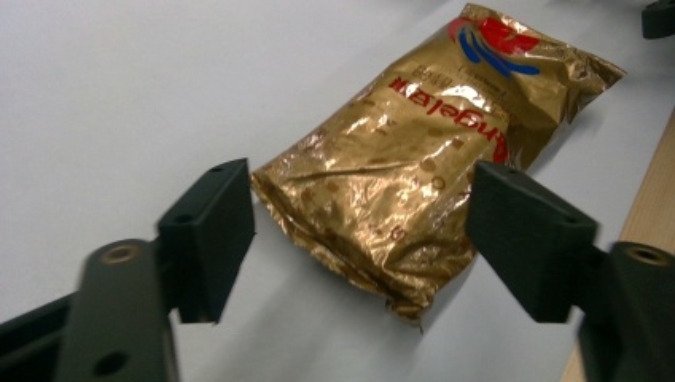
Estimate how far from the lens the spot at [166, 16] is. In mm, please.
about 237 mm

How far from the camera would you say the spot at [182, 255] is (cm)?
about 7 cm

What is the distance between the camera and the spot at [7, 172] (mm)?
about 163 mm

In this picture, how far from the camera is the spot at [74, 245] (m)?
about 0.15 m

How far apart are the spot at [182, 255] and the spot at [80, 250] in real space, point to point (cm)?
about 10 cm

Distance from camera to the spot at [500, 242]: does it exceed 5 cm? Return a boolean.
true

